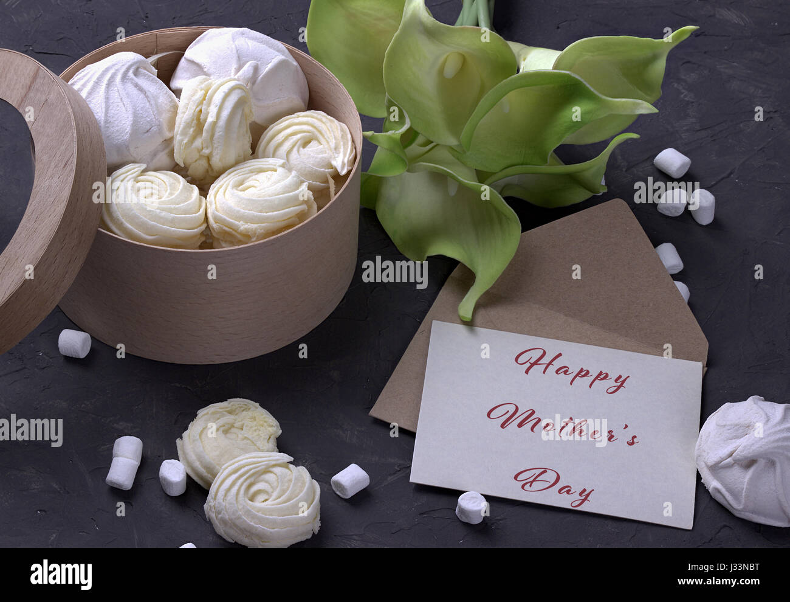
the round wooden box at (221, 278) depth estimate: 74.6 cm
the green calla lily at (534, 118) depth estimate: 78.4 cm
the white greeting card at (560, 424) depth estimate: 78.6 cm
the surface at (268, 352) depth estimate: 80.8 cm
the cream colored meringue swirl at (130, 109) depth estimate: 77.2 cm
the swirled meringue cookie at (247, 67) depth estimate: 79.4 cm
